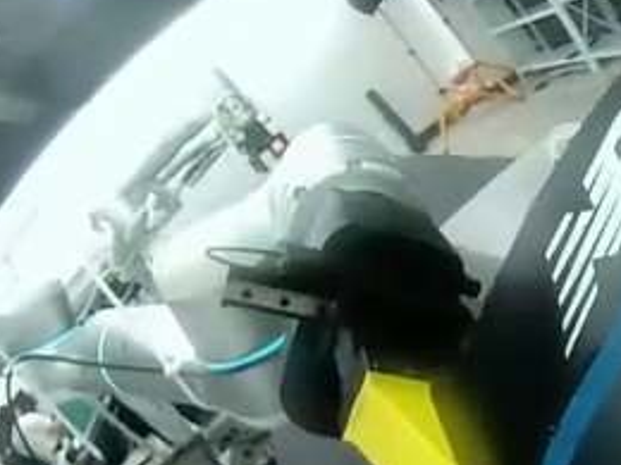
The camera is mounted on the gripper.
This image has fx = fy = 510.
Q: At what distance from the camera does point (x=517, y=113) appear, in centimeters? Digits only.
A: 408.3
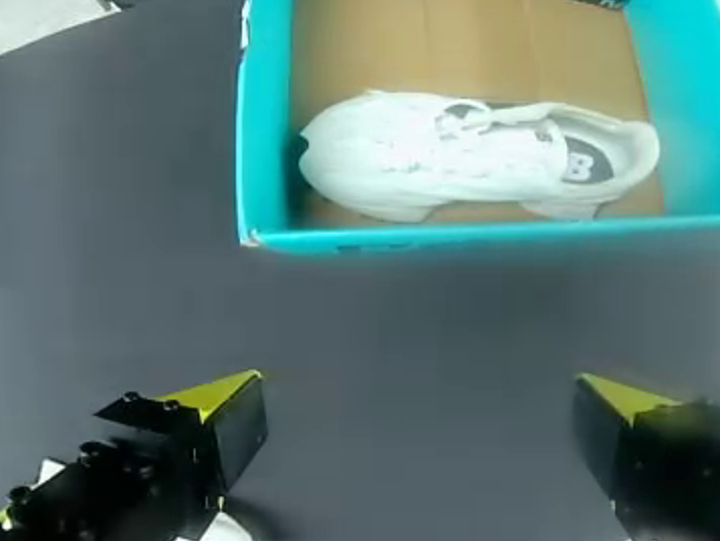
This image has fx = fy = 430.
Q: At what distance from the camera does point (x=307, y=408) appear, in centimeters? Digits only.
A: 38.3
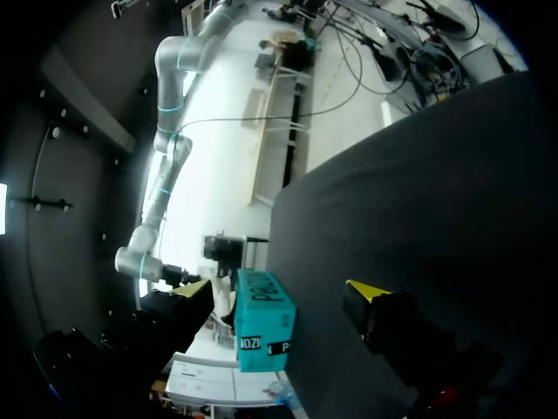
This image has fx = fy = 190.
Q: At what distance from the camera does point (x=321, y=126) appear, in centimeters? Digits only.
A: 238.6
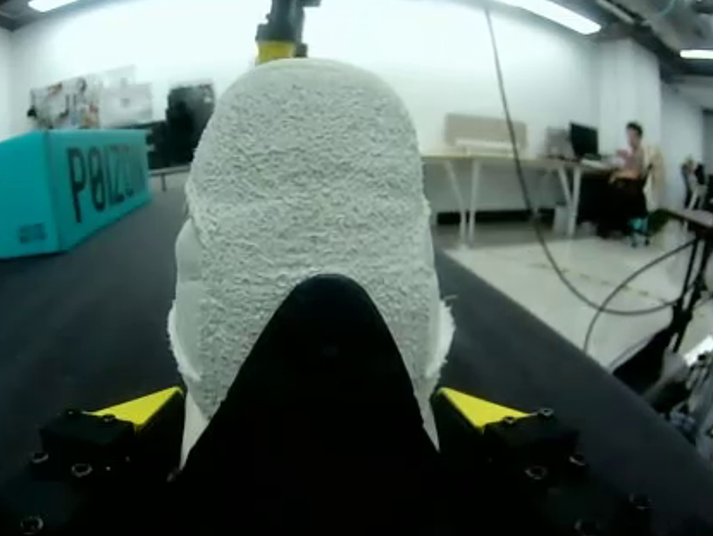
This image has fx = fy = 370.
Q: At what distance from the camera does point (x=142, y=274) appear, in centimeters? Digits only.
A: 28.0
